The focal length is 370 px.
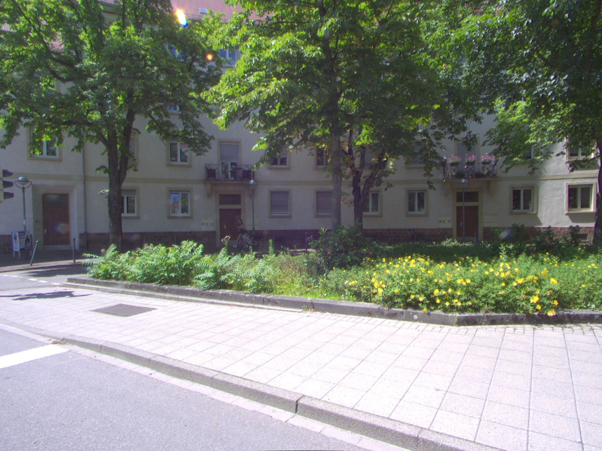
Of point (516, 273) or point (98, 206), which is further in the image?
point (98, 206)

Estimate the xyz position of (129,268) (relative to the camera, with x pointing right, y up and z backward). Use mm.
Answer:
(-4227, -1009, -9089)

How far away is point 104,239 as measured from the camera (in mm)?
20978

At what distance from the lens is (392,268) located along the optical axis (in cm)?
620

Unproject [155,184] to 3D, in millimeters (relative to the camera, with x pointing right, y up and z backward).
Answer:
(-8637, 2347, -22100)

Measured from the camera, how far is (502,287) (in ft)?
16.1

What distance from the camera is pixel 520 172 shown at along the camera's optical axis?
22855mm

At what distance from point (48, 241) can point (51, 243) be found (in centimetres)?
17

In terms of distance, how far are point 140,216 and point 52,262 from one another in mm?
6359

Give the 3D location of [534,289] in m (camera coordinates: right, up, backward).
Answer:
(3.06, -0.82, -4.82)

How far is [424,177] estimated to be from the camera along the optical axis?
20.8 meters

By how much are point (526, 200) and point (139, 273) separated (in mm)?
23350

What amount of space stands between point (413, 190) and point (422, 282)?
19.9m

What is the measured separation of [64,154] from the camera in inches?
795

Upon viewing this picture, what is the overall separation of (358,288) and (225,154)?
19.2 metres

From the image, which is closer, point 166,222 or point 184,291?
point 184,291

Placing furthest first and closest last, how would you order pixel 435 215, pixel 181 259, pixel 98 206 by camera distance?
1. pixel 435 215
2. pixel 98 206
3. pixel 181 259

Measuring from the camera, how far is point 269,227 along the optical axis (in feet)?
78.5

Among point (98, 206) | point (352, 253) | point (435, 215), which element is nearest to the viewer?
point (352, 253)

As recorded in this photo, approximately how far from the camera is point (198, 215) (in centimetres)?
2290

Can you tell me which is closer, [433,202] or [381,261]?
[381,261]

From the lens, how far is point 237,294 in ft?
22.5

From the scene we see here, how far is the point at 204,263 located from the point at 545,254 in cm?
798
